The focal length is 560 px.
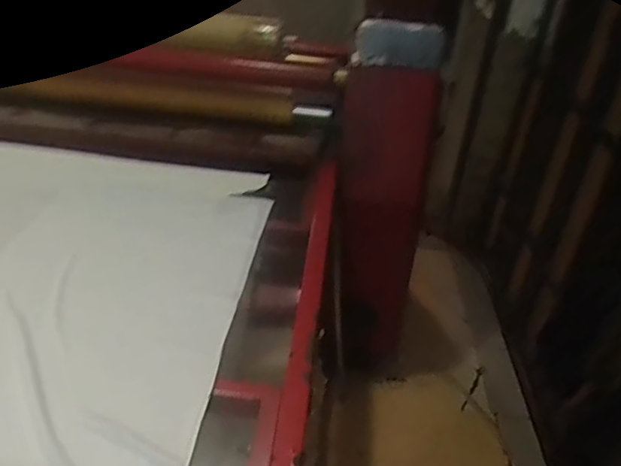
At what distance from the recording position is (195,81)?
5.813 ft

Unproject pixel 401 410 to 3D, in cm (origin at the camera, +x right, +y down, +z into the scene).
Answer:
(29.1, 57.2, 181.3)

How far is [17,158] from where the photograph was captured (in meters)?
1.301

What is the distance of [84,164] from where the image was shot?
4.347 ft

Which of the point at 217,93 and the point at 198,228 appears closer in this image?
the point at 198,228

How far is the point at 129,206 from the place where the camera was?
122.8 centimetres

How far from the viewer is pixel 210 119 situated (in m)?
1.762

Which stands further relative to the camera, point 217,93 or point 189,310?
point 217,93

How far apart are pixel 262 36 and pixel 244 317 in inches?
34.67

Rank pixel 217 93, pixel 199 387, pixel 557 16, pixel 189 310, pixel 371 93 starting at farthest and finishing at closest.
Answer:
pixel 557 16 → pixel 217 93 → pixel 371 93 → pixel 189 310 → pixel 199 387

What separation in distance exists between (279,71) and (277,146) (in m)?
0.257

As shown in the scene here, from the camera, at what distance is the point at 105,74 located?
181.9 centimetres

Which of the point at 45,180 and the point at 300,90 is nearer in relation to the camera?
the point at 45,180

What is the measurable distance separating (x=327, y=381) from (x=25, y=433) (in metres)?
1.143

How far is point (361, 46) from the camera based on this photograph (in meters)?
1.644

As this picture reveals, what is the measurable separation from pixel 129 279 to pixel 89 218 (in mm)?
225

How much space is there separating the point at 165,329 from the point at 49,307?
0.687 feet

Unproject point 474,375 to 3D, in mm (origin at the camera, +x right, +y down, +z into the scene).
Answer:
(617, 538, 2128)

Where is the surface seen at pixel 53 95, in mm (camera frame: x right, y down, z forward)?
(-846, -452, 1857)

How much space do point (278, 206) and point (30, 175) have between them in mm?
688

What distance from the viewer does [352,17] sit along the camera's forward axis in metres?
2.488

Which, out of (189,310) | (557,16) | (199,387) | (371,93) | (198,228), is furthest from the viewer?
(557,16)

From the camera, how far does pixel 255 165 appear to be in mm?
1699
